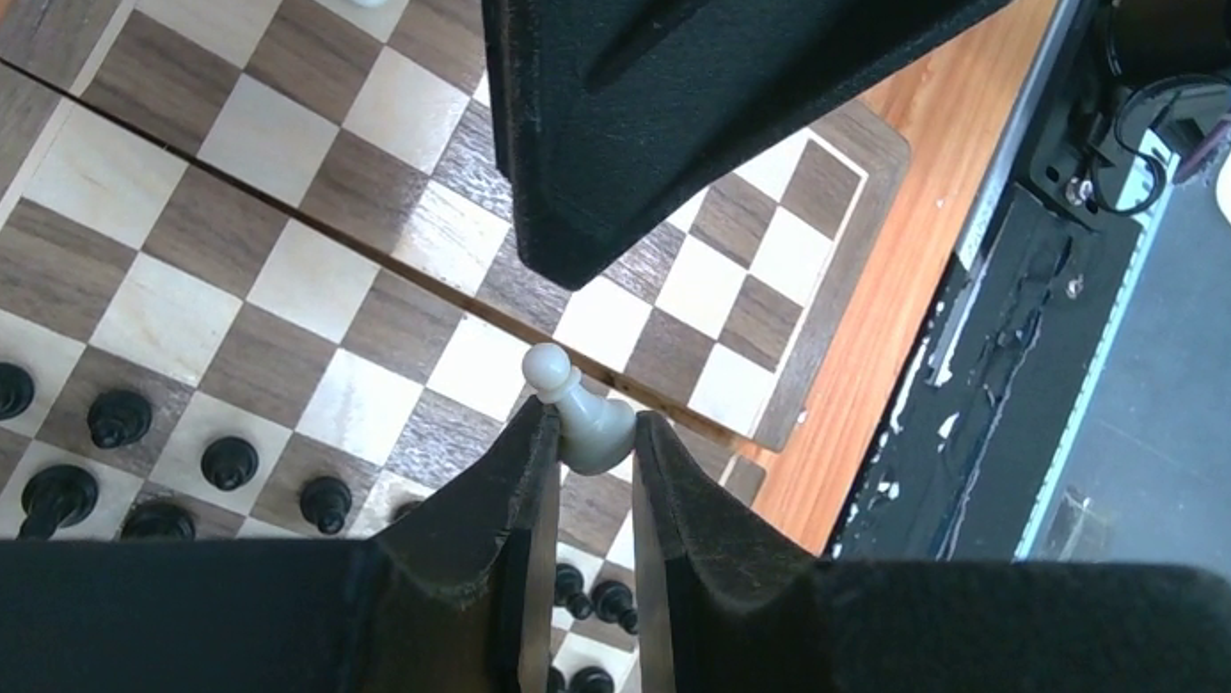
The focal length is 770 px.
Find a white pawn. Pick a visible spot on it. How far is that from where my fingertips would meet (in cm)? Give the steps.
Where the fingertips would meet: pixel (596, 416), depth ~ 14.9 cm
White pawn: pixel (594, 418), depth ~ 13.3 cm
Ahead = object depth - fingertip depth = 13.3 - 14.9 = -1.6 cm
Right of the fingertips ~ 0.0 cm
Down from the fingertips ~ -0.2 cm
Straight-line distance = sqrt(ahead**2 + right**2 + down**2) = sqrt((-1.6)**2 + 0.0**2 + (-0.2)**2) = 1.6 cm
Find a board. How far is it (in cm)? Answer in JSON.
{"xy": [196, 27], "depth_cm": 21.6}
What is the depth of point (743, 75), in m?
0.10
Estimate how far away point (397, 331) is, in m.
0.25
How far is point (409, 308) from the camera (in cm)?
24.8
